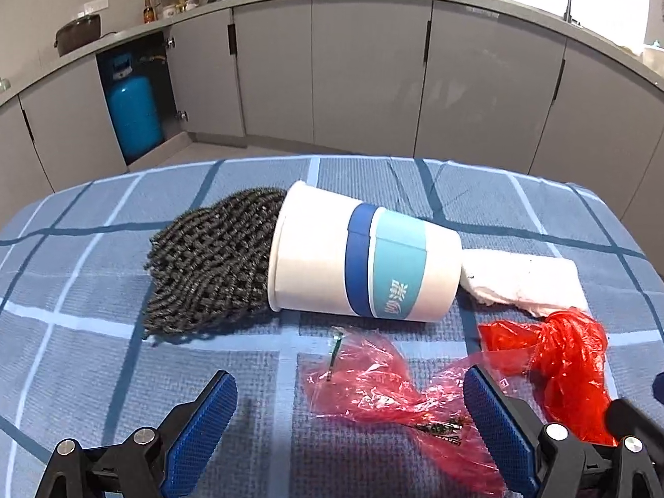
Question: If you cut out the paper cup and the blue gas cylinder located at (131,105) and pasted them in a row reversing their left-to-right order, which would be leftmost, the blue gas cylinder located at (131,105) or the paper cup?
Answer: The paper cup

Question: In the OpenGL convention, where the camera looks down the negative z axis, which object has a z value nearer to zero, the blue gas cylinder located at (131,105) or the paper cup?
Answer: The paper cup

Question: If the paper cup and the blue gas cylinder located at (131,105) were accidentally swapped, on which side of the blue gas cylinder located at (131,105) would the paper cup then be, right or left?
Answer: Left

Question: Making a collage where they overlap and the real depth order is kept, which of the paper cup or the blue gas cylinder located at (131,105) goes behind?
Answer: The blue gas cylinder

